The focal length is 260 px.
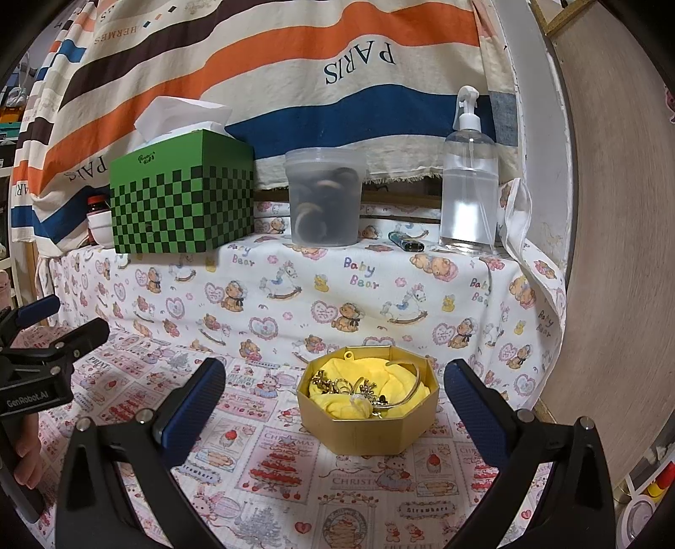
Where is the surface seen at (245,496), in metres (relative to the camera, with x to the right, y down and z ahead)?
(-0.064, 0.148, 0.128)

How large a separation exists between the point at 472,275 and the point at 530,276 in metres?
0.07

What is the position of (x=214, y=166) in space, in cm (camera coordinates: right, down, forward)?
(-13.1, -12.7, 23.5)

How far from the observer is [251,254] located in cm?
26.2

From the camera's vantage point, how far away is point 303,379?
0.709 ft

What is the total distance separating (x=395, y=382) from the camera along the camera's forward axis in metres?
0.24

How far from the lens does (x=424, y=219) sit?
338 millimetres

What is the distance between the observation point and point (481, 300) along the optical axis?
24.2 cm

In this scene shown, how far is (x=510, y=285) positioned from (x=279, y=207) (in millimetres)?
314

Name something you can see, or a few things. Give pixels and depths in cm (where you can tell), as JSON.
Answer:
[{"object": "gold octagonal box", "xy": [365, 412], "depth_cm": 18.4}, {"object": "worktop", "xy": [270, 485], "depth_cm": 14.1}, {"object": "bangle", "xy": [411, 388]}]

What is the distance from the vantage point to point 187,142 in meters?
0.20

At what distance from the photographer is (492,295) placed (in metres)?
0.23

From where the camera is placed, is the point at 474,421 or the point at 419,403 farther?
the point at 419,403

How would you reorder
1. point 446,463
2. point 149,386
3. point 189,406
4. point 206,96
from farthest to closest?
point 206,96
point 149,386
point 446,463
point 189,406

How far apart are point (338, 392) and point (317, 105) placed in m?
0.34

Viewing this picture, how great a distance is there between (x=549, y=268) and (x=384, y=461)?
0.27 meters

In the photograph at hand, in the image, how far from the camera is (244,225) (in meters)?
0.33

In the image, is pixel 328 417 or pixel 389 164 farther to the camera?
pixel 389 164
